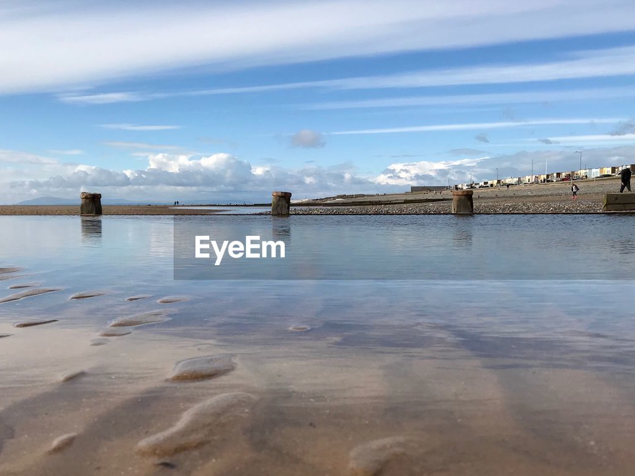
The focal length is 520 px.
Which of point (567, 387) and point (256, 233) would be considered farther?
point (256, 233)

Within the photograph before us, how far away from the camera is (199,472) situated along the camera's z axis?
5.71ft

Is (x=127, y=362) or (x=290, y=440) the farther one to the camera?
(x=127, y=362)

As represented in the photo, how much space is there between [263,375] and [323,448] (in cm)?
88

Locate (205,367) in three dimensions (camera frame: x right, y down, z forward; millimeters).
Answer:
(-631, 730, 2872)

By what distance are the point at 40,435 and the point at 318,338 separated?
1.90 metres

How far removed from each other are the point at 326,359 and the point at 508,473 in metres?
1.43

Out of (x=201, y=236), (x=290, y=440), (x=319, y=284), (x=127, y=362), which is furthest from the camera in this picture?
(x=201, y=236)

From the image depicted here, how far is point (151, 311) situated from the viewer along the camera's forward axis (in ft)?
14.6

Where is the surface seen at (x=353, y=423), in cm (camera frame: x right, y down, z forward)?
(15, 77, 216)

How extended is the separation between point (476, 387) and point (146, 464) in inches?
62.6

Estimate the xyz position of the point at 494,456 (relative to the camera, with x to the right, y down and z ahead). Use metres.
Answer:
(0.63, 0.79, 1.88)

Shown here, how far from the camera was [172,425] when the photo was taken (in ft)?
6.92

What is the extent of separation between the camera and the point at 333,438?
6.61ft

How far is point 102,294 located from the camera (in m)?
5.26

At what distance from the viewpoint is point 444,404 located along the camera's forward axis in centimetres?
236

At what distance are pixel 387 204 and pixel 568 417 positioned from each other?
126ft

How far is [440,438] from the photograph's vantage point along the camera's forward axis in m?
2.01

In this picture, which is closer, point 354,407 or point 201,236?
point 354,407

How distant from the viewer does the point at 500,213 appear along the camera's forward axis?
2702cm

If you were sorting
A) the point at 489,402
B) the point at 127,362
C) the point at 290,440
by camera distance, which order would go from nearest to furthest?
1. the point at 290,440
2. the point at 489,402
3. the point at 127,362

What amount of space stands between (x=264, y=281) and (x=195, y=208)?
160ft

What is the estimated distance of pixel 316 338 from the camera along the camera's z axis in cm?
354
